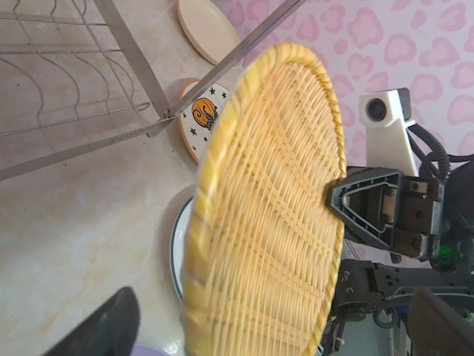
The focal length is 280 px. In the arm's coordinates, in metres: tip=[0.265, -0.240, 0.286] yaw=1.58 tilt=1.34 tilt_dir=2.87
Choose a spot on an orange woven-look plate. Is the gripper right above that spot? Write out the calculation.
Orange woven-look plate: at (263, 249)
Where the gripper would land: (221, 318)
Error right in the picture ≈ 0.026 m
Error up in the picture ≈ 0.034 m
Picture right, in the arm's axes = (cos(yaw), sin(yaw)) = (cos(1.58), sin(1.58)) = (-0.009, 1.000)
Picture up, in the arm's axes = (-sin(yaw), cos(yaw)) = (-1.000, -0.009)
Move = error right × picture right + error up × picture up = 0.026 × (-0.009, 1.000) + 0.034 × (-1.000, -0.009) = (-0.034, 0.026) m
Goal = tip + move = (0.265, -0.240) + (-0.034, 0.026) = (0.231, -0.214) m
Distance to move = √((-0.034)² + 0.026²) = 0.043 m
Lined up (within 0.02 m)? 0.043 ≥ 0.02, so no
